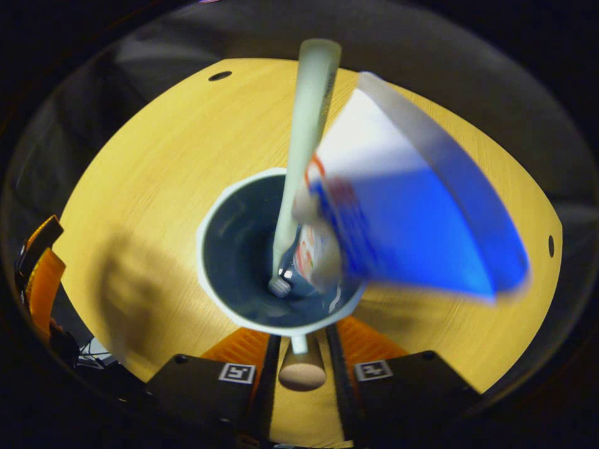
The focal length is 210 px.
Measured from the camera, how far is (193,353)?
6.71 inches

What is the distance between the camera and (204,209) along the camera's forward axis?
0.730 ft

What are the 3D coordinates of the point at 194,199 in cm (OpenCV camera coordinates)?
(-13.2, -3.7, 22.8)

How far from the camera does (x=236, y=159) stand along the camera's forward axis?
0.789 feet

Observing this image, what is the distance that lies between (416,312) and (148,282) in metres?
0.334

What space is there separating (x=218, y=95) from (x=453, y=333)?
59.3cm

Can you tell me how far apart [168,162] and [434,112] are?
0.484m

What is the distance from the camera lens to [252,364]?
0.226 feet

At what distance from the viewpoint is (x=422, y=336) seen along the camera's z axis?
167 mm

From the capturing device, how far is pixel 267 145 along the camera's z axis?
0.246 meters

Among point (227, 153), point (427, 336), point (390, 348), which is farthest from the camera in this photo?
point (227, 153)

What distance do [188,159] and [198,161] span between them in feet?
0.071

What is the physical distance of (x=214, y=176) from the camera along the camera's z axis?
23.4cm

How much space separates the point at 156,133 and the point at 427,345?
0.577 metres

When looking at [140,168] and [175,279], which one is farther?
[140,168]

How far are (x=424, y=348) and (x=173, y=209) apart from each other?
0.377 metres

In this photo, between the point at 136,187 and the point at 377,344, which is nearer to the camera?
the point at 377,344

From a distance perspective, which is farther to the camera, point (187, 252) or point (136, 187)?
point (136, 187)

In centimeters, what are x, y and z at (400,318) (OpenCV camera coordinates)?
(11.0, 11.6, 17.5)

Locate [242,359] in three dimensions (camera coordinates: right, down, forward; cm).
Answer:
(-2.8, 7.3, 7.2)

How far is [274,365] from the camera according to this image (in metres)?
0.072

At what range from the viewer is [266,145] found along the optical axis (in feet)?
0.807

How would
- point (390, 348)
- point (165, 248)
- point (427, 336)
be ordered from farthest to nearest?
1. point (165, 248)
2. point (427, 336)
3. point (390, 348)
